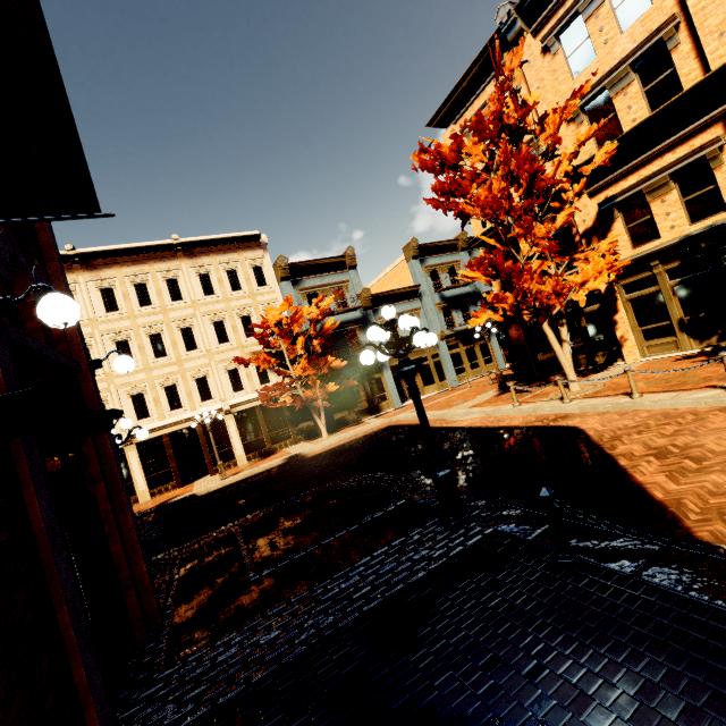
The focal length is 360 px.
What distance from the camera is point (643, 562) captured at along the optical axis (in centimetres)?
374

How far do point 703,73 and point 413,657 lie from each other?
1695 centimetres

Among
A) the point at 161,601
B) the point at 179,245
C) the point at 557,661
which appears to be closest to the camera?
the point at 557,661

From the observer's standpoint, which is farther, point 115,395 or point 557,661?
point 115,395

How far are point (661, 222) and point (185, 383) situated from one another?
22628mm

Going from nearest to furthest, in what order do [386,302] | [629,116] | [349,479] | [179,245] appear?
[349,479] < [629,116] < [179,245] < [386,302]

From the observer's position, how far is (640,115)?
12.6m

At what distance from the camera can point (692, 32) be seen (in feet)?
36.0

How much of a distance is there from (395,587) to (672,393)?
344 inches

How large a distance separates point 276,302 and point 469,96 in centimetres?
1527

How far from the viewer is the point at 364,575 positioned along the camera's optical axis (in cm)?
516

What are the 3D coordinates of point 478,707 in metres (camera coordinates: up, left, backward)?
(-2.68, -0.90, -2.83)

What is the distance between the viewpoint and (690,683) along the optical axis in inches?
99.6

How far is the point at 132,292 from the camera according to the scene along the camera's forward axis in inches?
793

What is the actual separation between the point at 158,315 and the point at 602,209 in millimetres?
21985

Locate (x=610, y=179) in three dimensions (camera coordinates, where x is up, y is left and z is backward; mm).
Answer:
(6963, -9421, -13797)

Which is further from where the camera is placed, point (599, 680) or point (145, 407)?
point (145, 407)

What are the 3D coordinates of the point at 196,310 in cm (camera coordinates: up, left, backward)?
(307, 969, -2116)

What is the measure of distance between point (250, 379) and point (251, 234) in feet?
29.6

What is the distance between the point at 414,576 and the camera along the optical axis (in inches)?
187

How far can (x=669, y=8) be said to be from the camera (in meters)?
11.3

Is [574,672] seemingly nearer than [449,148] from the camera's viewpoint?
Yes

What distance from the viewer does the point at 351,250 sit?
24625 mm
